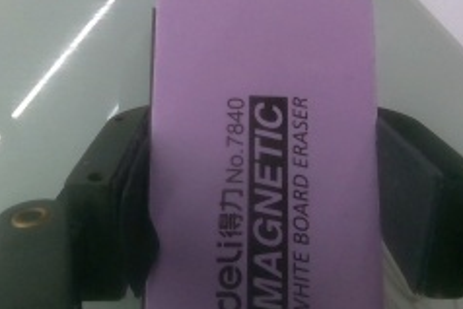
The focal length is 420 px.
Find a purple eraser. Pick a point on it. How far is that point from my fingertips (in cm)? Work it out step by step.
Where the fingertips would meet: pixel (254, 140), depth ≈ 11.4 cm
Purple eraser: pixel (265, 278), depth ≈ 7.8 cm
Forward = object depth - fingertip depth = 7.8 - 11.4 = -3.6 cm
Right of the fingertips ≈ -0.1 cm
Down from the fingertips ≈ 2.3 cm
Straight-line distance = √(forward² + right² + down²) = √((-3.6)² + (-0.1)² + 2.3²) = 4.3 cm
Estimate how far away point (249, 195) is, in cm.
7.9
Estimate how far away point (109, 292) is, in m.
0.070
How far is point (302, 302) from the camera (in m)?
0.078
